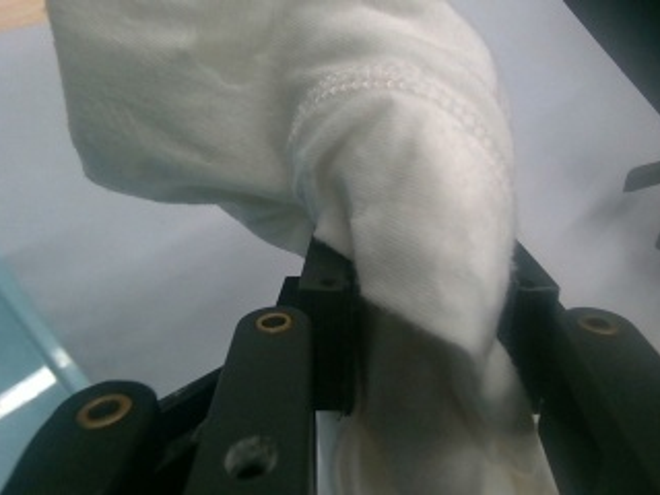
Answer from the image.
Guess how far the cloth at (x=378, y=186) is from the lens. 88 millimeters.
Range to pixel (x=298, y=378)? 61 millimeters.
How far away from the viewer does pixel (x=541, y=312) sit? 81 millimeters.
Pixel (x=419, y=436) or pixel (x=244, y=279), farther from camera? Pixel (x=244, y=279).
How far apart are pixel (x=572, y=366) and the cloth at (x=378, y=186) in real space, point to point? 47 millimeters.
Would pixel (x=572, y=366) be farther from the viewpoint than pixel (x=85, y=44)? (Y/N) N.
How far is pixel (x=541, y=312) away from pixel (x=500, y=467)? 29 millimeters.
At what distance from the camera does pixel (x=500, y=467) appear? 80 millimeters.
